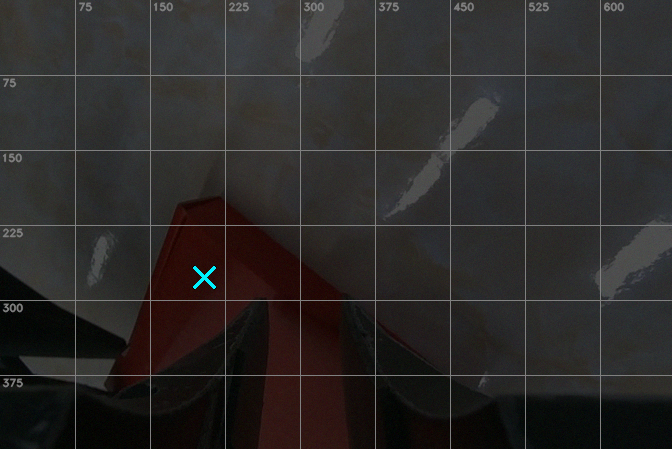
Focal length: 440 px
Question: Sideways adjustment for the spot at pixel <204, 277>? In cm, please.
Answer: It comes to 3.9 cm to the left.

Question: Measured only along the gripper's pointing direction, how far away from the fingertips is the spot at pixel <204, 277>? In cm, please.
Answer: Close to 1.9 cm.

